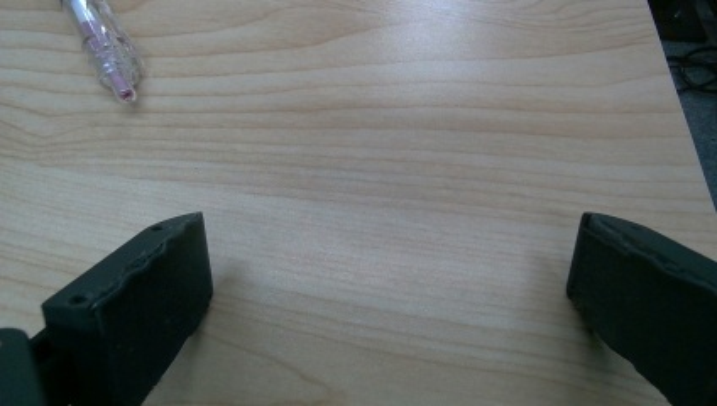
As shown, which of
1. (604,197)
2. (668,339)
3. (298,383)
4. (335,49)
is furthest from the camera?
(335,49)

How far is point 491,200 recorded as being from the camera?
11.0cm

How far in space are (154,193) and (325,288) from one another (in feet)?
0.195

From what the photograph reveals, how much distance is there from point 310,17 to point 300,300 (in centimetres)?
11.0

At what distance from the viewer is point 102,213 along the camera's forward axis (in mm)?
107

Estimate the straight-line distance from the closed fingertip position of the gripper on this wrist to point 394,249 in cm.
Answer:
1.2

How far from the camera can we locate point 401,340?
0.301 feet

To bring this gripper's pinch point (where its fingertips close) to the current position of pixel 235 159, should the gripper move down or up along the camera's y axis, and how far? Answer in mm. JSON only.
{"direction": "up", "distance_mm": 20}

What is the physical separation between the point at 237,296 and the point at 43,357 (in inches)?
1.77

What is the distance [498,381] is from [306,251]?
0.190 feet

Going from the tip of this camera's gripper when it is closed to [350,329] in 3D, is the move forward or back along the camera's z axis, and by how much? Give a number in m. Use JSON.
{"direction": "back", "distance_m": 0.019}

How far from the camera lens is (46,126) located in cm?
12.1

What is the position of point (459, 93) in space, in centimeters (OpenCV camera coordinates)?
(3.5, -3.8, 12.8)

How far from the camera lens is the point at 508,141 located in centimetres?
11.9

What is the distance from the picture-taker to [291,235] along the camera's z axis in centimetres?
10.4

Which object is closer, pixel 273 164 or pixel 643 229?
pixel 643 229

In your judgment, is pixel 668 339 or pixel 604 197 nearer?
pixel 668 339

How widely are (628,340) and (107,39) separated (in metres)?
0.173

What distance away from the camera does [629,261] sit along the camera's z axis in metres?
0.067

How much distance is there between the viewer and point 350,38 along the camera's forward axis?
14.0 cm

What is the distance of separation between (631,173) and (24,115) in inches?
7.83

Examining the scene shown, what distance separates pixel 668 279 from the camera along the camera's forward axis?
60mm

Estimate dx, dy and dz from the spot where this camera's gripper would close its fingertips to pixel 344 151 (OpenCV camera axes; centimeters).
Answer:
(-1.3, -2.3, 0.5)

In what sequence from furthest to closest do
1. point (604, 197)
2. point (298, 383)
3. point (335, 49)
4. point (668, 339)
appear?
point (335, 49) > point (604, 197) > point (298, 383) > point (668, 339)

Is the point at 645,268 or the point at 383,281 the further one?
the point at 383,281

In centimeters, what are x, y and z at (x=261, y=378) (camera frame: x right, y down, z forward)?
(-2.3, 4.2, 8.8)

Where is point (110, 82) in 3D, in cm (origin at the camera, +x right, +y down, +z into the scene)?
(-8.2, -4.0, 12.1)
